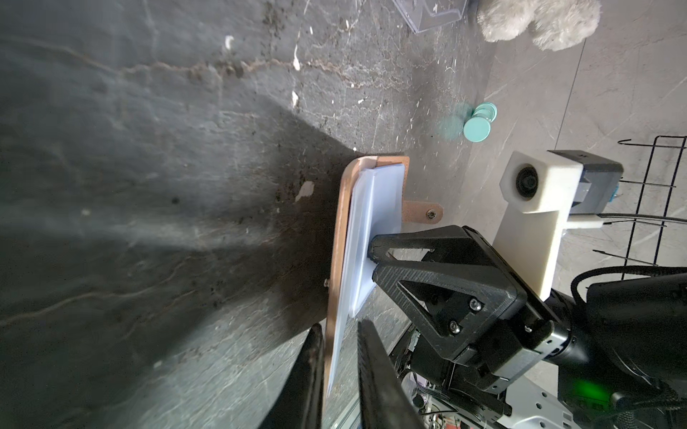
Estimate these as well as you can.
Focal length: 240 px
### Exercise: find the lateral displacement from the fingertips to the pale blue sleeve @ <376, 207>.
About 0.9 inches to the right, I think.

### how far is the pale blue sleeve @ <376, 207> in front of gripper along the direction its pointing
3.1 inches along the approach axis.

### in gripper frame, up/down to the pale blue sleeve @ <376, 207>?
Just 0.6 inches up.

